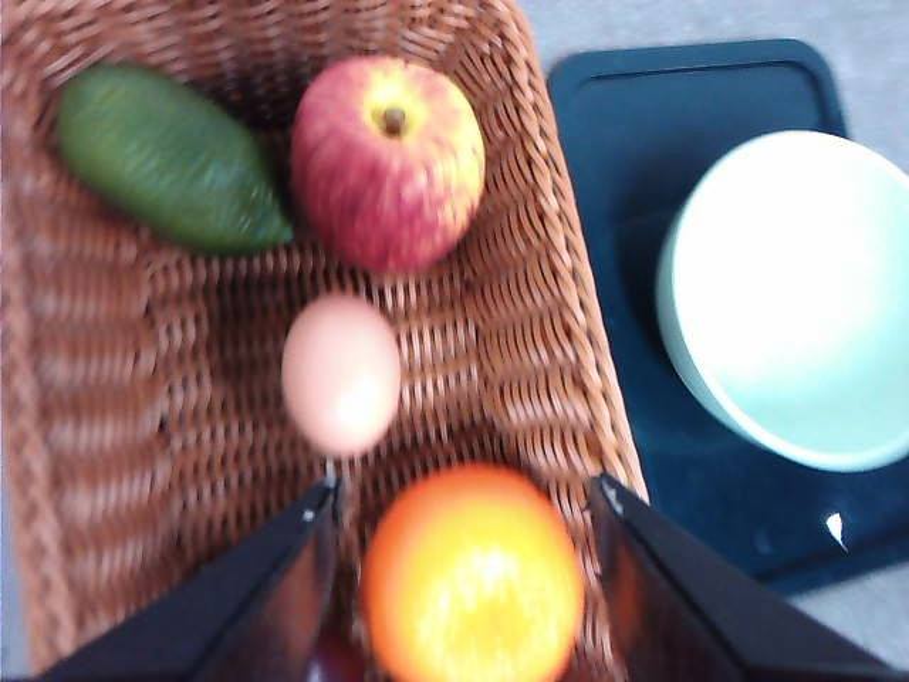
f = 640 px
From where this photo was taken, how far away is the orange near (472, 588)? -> 20.8 centimeters
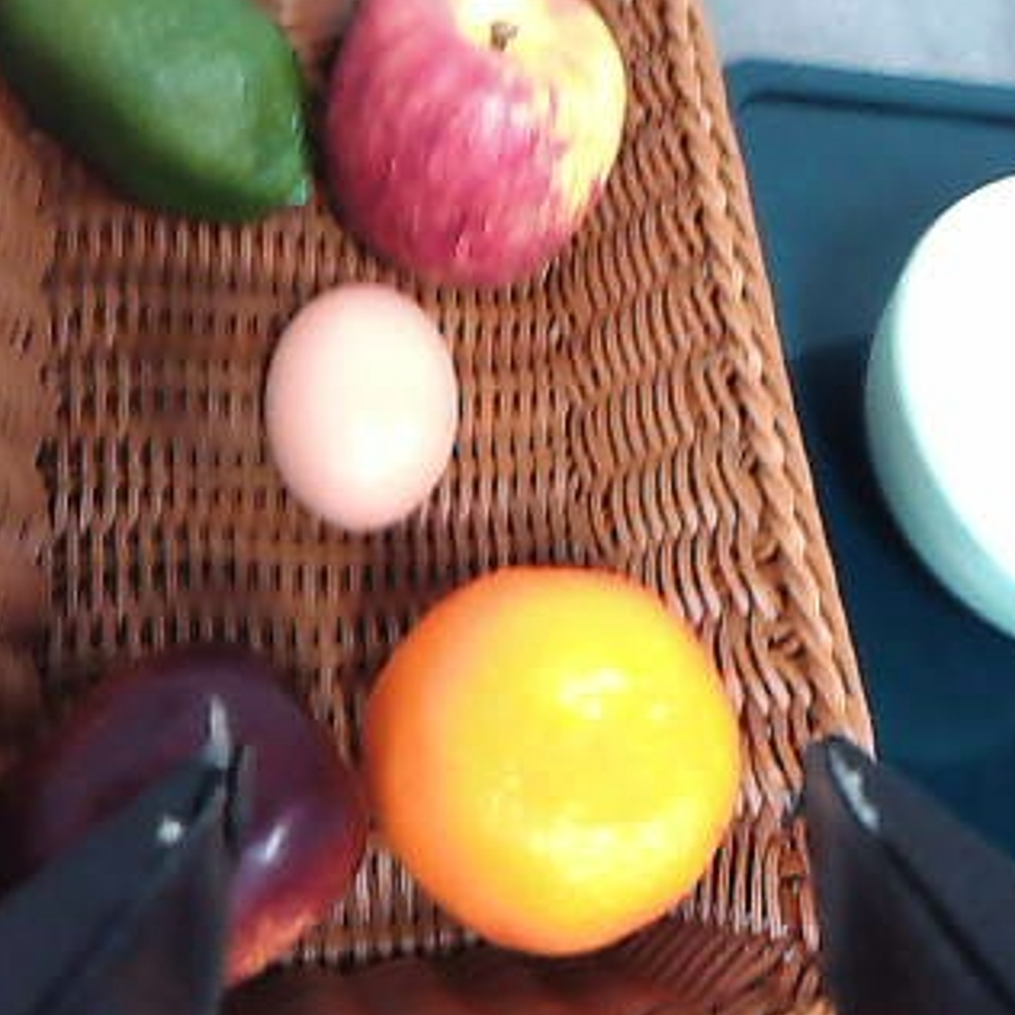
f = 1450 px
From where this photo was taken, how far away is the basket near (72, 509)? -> 33.0 centimeters
